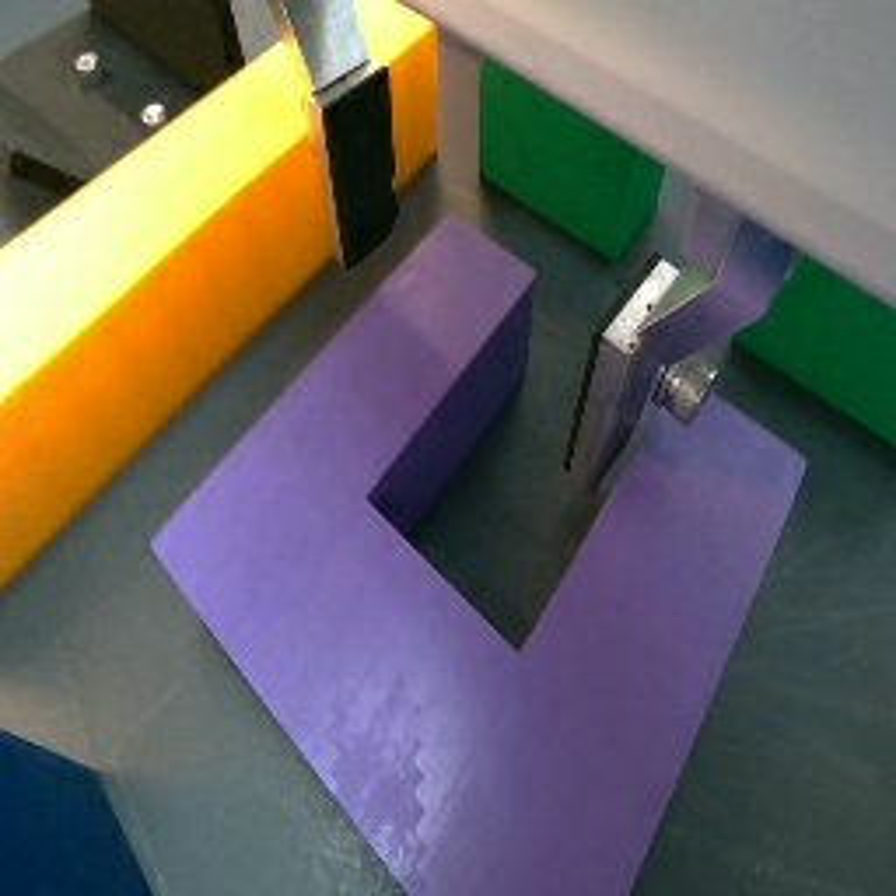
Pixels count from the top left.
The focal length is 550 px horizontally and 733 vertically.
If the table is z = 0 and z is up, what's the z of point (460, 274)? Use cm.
3.0
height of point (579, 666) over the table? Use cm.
3.0
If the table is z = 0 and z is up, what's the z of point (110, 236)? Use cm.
3.7
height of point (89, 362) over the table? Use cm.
2.9
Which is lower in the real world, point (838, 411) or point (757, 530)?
point (838, 411)
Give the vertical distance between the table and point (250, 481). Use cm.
3.0
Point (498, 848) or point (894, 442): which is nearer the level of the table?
point (894, 442)
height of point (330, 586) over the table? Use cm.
3.0
